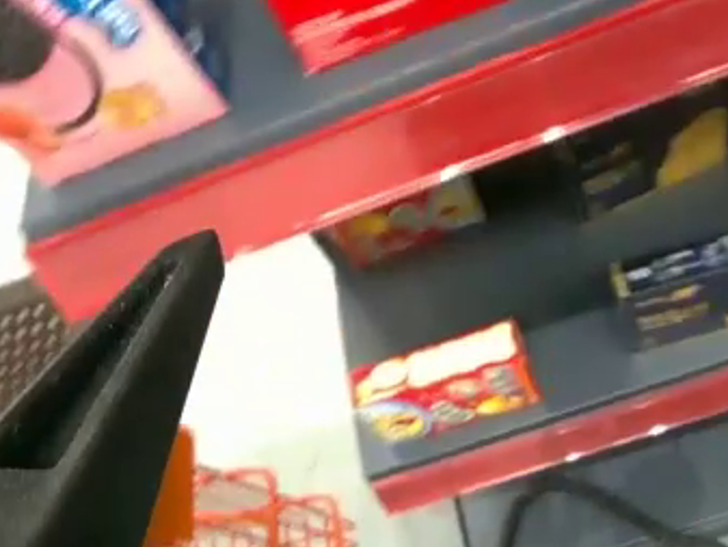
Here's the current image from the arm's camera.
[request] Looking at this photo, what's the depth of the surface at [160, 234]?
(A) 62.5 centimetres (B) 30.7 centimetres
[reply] (B) 30.7 centimetres
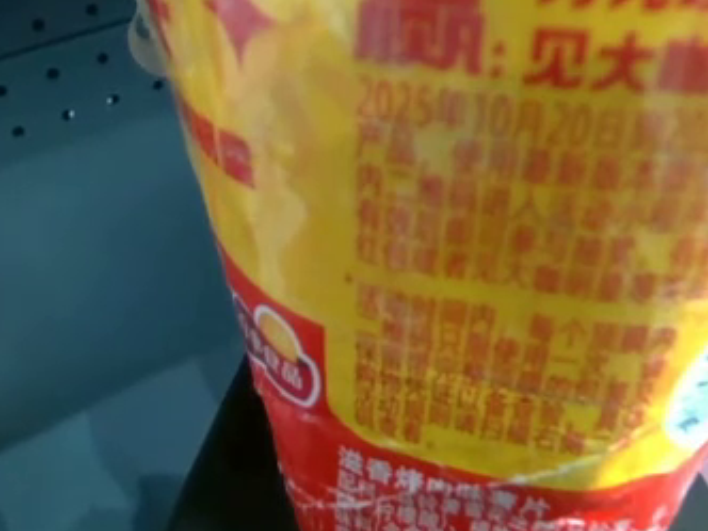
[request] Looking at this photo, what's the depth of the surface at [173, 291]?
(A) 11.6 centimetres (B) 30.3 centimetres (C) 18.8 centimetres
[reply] (B) 30.3 centimetres
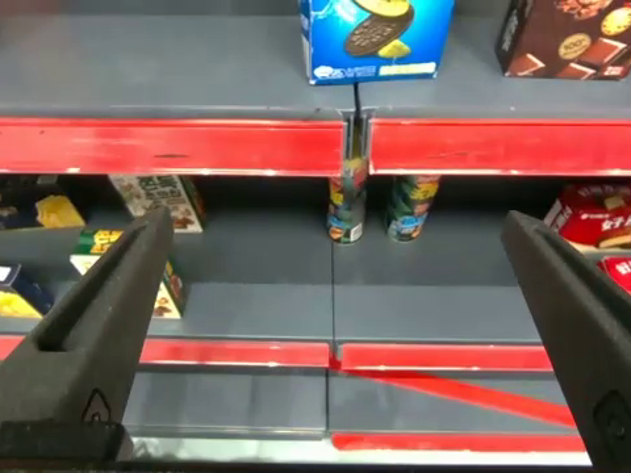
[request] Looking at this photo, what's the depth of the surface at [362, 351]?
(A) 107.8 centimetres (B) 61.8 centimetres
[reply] (B) 61.8 centimetres
